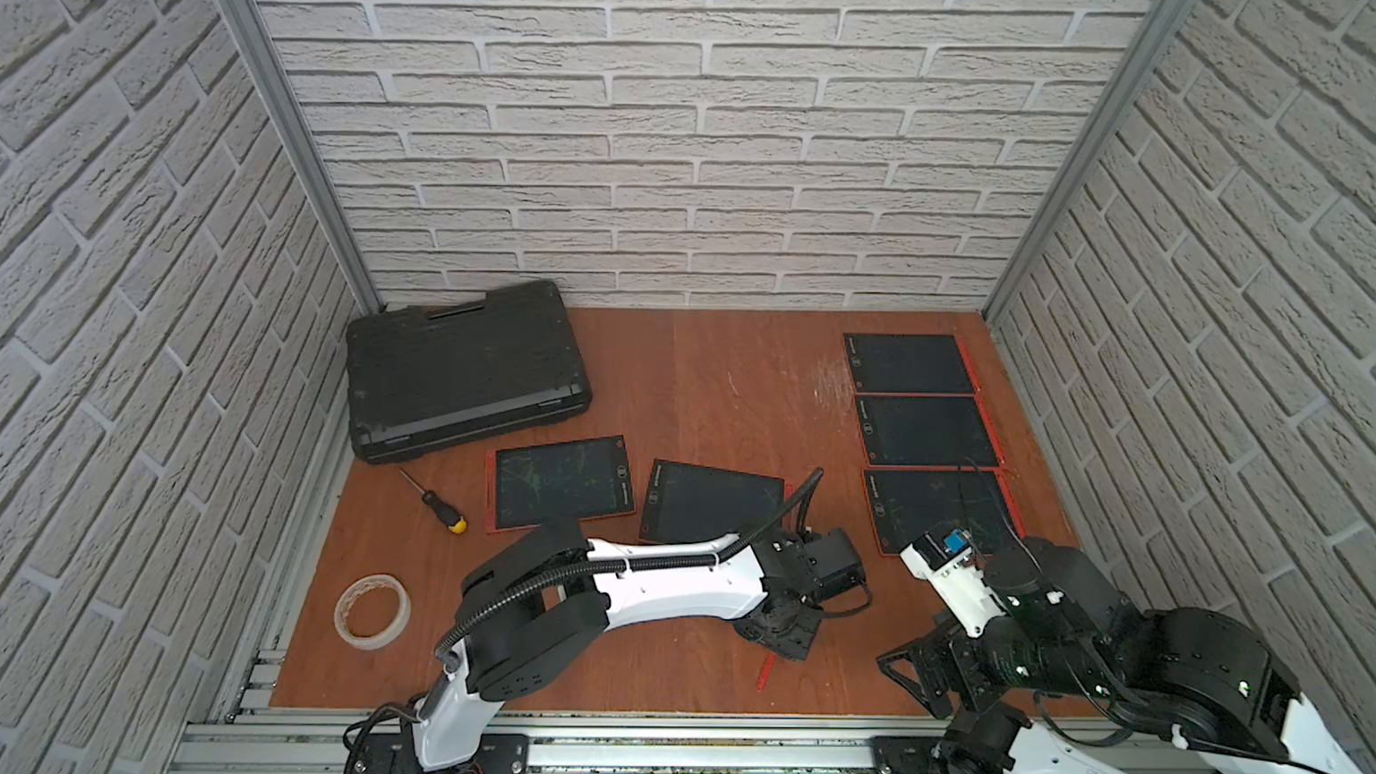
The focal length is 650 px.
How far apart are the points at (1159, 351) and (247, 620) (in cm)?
129.1
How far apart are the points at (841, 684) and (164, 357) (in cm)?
89.0
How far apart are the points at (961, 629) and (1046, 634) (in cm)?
9.3
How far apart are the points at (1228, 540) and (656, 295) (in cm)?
89.5
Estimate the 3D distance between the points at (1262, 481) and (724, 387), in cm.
68.8
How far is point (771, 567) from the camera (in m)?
0.607
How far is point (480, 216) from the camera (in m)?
1.115
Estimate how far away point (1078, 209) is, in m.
1.038
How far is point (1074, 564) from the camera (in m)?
0.462
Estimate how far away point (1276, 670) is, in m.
0.425
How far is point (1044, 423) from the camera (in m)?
1.121
